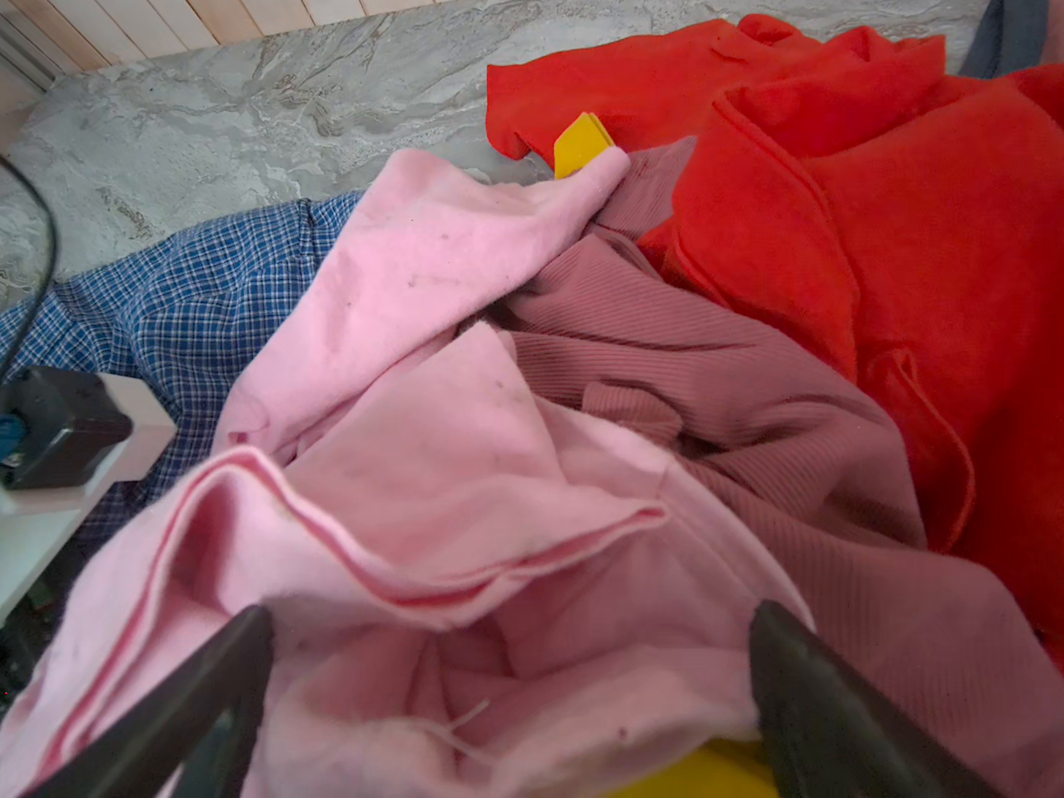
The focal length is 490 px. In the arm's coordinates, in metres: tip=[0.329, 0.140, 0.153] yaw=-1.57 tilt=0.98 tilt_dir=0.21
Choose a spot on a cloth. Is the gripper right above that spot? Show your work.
Cloth: pixel (223, 266)
Spot straight below the gripper: (598, 624)
Offset right in the image ≈ -0.164 m
Offset up in the image ≈ 0.152 m
Image right, in the arm's axes = (cos(yaw), sin(yaw)) = (cos(-1.57), sin(-1.57)) = (0.001, -1.000)
Image up, in the arm's axes = (-sin(yaw), cos(yaw)) = (1.000, 0.001)
Move = offset right * image right + offset up * image up = -0.164 * (0.001, -1.000) + 0.152 * (1.000, 0.001) = (0.152, 0.164) m
Goal = tip + move = (0.329, 0.140) + (0.152, 0.164) = (0.481, 0.304) m
Length of the move = sqrt(0.152^2 + 0.164^2) = 0.224 m
Lined up (within 0.02 m)? 0.224 >= 0.02, so no
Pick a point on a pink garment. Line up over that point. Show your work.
Pink garment: pixel (443, 242)
Spot straight below the gripper: (598, 624)
Offset right in the image ≈ -0.034 m
Offset up in the image ≈ 0.122 m
Image right, in the arm's axes = (cos(yaw), sin(yaw)) = (cos(-1.57), sin(-1.57)) = (0.001, -1.000)
Image up, in the arm's axes = (-sin(yaw), cos(yaw)) = (1.000, 0.001)
Move = offset right * image right + offset up * image up = -0.034 * (0.001, -1.000) + 0.122 * (1.000, 0.001) = (0.122, 0.034) m
Goal = tip + move = (0.329, 0.140) + (0.122, 0.034) = (0.451, 0.174) m
Length of the move = sqrt(0.122^2 + 0.034^2) = 0.127 m
Lined up before the move (within 0.02 m)? 0.127 >= 0.02, so no
